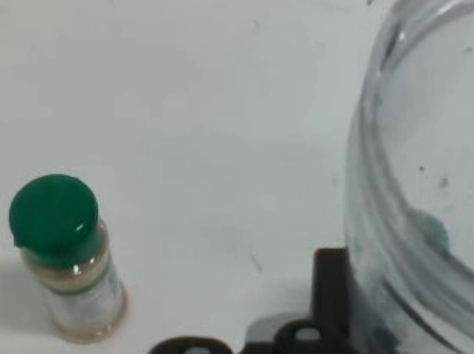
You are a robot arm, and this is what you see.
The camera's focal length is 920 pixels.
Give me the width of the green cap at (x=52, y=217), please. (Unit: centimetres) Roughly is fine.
3

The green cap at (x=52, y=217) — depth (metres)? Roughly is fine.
0.39

